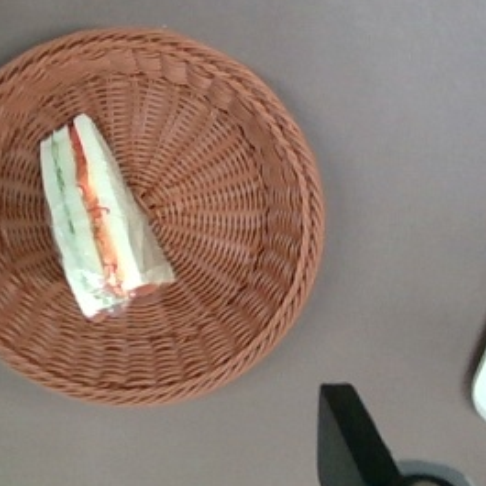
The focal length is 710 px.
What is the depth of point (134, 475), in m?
0.636
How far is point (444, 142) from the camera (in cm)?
56.9
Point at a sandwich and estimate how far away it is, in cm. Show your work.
Pixel: (96, 219)
Opposite edges: (54, 236), (132, 196)
Size in pixels = √((132 − 54)² + (236 − 196)²) = 88 px
Actual size ≈ 6.3 cm
Depth = focal length × actual size ÷ size in pixels = 710 × 6.3 ÷ 88 = 50.8 cm
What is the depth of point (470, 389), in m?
0.617
